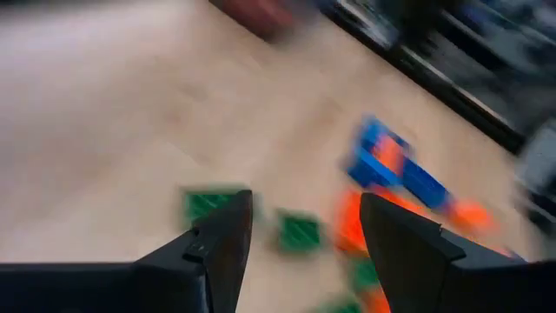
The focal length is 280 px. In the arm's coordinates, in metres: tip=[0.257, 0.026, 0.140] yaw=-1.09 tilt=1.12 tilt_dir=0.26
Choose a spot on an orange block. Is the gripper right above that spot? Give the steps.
Orange block: pixel (350, 243)
Spot straight below the gripper: (210, 305)
Offset right in the picture ≈ 0.126 m
Offset up in the picture ≈ 0.067 m
Picture right, in the arm's axes = (cos(yaw), sin(yaw)) = (cos(-1.09), sin(-1.09)) = (0.462, -0.887)
Picture up, in the arm's axes = (-sin(yaw), cos(yaw)) = (0.887, 0.462)
Move = offset right · picture right + offset up · picture up = 0.126 · (0.462, -0.887) + 0.067 · (0.887, 0.462) = (0.118, -0.081) m
New position = tip + move = (0.257, 0.026) + (0.118, -0.081) = (0.375, -0.055) m
Distance to move = √(0.118² + (-0.081)²) = 0.143 m
Lined up (within 0.02 m)? 0.143 ≥ 0.02, so no
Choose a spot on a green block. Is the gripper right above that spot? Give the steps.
Green block: pixel (300, 231)
Spot straight below the gripper: (210, 305)
Offset right in the picture ≈ 0.070 m
Offset up in the picture ≈ 0.068 m
Picture right, in the arm's axes = (cos(yaw), sin(yaw)) = (cos(-1.09), sin(-1.09)) = (0.462, -0.887)
Picture up, in the arm's axes = (-sin(yaw), cos(yaw)) = (0.887, 0.462)
Move = offset right · picture right + offset up · picture up = 0.070 · (0.462, -0.887) + 0.068 · (0.887, 0.462) = (0.093, -0.031) m
New position = tip + move = (0.257, 0.026) + (0.093, -0.031) = (0.350, -0.005) m
Distance to move = √(0.093² + (-0.031)²) = 0.098 m
Lined up (within 0.02 m)? 0.098 ≥ 0.02, so no
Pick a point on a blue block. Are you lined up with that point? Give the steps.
Blue block: pixel (423, 186)
Spot straight below the gripper: (210, 305)
Offset right in the picture ≈ 0.259 m
Offset up in the picture ≈ 0.170 m
Picture right, in the arm's axes = (cos(yaw), sin(yaw)) = (cos(-1.09), sin(-1.09)) = (0.462, -0.887)
Picture up, in the arm's axes = (-sin(yaw), cos(yaw)) = (0.887, 0.462)
Move = offset right · picture right + offset up · picture up = 0.259 · (0.462, -0.887) + 0.170 · (0.887, 0.462) = (0.270, -0.151) m
New position = tip + move = (0.257, 0.026) + (0.270, -0.151) = (0.527, -0.125) m
Distance to move = √(0.270² + (-0.151)²) = 0.309 m
Lined up (within 0.02 m)? 0.309 ≥ 0.02, so no
